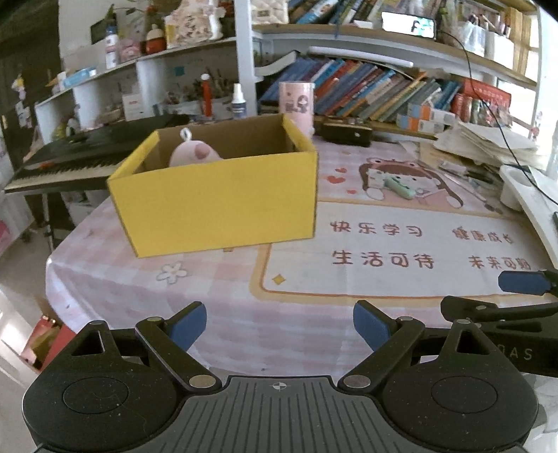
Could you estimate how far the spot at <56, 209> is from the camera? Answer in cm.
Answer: 154.7 cm
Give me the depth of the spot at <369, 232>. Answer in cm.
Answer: 35.3 cm
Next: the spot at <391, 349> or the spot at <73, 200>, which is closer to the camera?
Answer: The spot at <391, 349>
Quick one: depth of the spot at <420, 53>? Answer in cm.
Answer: 65.3 cm
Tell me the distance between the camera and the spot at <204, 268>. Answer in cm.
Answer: 30.6 cm
